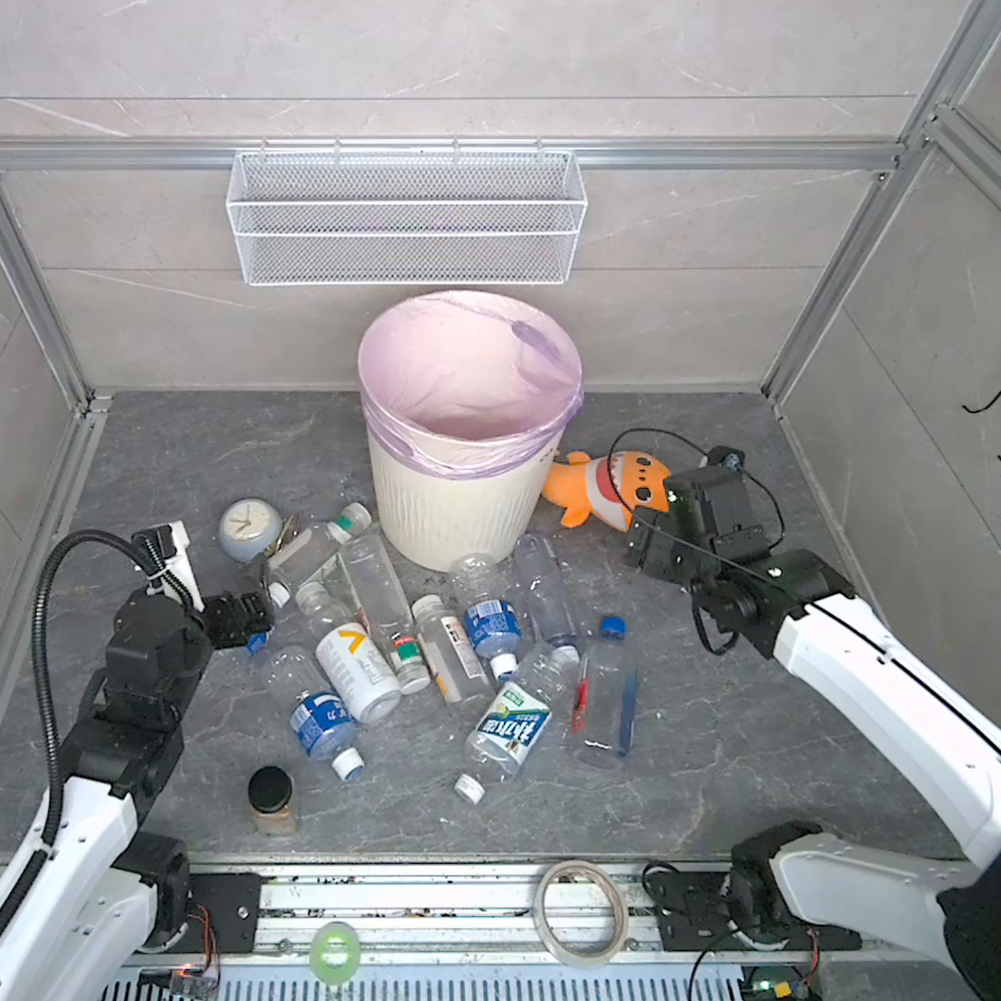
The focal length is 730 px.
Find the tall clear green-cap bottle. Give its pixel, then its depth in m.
(367, 564), 1.014 m
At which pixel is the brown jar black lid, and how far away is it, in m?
(269, 790), 0.738 m
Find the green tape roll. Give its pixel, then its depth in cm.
(335, 949), 73.8 cm
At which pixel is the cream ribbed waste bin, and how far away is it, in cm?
(427, 516), 90.0 cm
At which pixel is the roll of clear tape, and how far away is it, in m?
(570, 960), 0.720 m
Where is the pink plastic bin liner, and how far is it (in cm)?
(457, 385), 102.9 cm
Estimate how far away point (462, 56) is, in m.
0.849
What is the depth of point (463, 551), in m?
0.956
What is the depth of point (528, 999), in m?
0.712
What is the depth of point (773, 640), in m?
0.560
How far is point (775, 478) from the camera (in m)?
1.122
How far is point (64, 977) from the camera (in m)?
0.538
